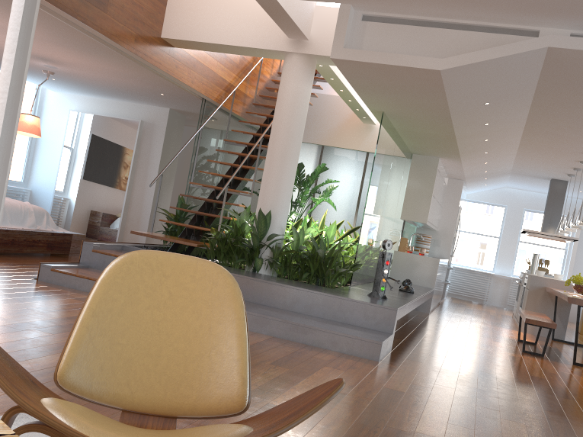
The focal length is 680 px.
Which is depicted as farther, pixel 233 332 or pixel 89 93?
pixel 89 93

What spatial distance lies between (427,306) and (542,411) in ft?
17.9

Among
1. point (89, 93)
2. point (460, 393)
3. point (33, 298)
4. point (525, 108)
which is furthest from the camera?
point (89, 93)

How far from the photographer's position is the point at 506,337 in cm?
856

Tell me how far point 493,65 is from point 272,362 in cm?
286

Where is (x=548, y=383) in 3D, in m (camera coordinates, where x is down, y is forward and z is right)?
(1.37, 5.59, 2.13)

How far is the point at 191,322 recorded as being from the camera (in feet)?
6.83

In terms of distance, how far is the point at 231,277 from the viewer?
2.17 metres

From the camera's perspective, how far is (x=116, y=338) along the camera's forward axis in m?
1.99

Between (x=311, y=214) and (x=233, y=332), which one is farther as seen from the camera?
(x=311, y=214)

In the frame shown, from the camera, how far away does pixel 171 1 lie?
281 inches

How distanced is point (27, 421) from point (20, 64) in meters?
1.49

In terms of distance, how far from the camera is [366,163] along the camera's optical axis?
35.7 ft

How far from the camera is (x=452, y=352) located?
20.7ft

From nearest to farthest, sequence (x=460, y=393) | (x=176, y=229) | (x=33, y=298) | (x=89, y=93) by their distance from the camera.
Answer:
(x=460, y=393) → (x=33, y=298) → (x=176, y=229) → (x=89, y=93)

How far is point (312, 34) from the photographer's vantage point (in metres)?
6.67

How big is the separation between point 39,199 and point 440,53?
801cm

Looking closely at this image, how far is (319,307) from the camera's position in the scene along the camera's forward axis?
5.86m

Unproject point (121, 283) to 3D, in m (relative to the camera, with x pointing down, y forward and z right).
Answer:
(0.20, 2.07, -0.52)

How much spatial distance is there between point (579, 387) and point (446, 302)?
716 cm

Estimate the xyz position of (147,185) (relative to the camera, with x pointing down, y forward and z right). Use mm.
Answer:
(-516, 10678, -2275)

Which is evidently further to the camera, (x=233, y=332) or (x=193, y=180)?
(x=193, y=180)

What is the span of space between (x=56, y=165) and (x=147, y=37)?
5.02 meters
